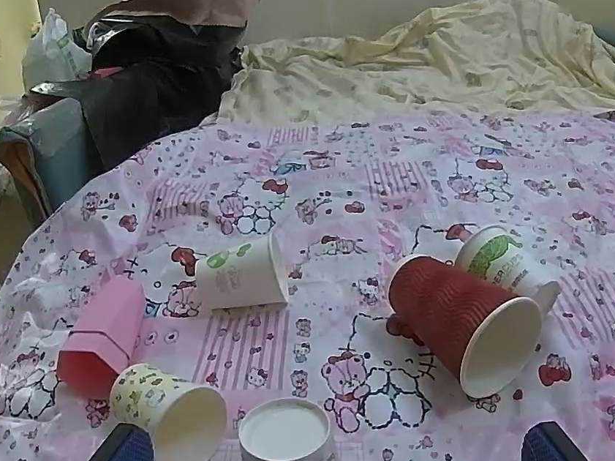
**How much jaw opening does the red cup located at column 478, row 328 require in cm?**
7.3cm.

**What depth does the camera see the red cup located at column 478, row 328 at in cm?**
29.9cm.

